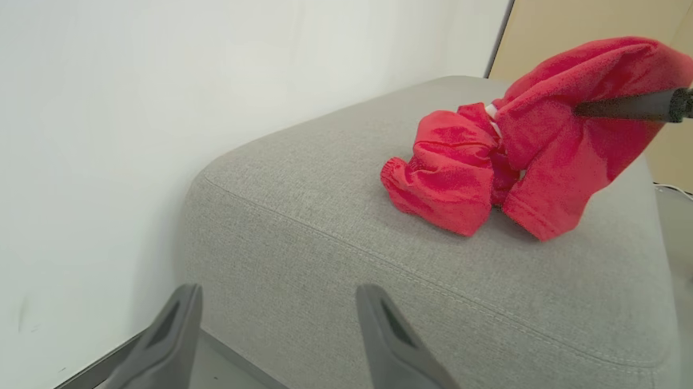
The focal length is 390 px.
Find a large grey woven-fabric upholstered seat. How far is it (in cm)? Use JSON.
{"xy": [455, 299], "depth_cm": 32.3}
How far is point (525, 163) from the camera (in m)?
0.341
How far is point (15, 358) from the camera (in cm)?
44.3
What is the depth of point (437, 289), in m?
0.329
